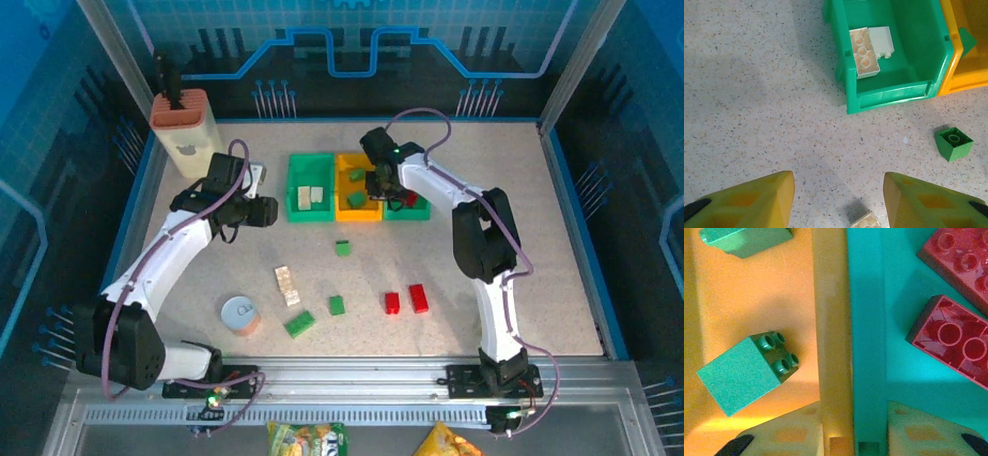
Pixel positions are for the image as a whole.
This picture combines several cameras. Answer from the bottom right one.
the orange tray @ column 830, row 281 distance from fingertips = 0.059 m
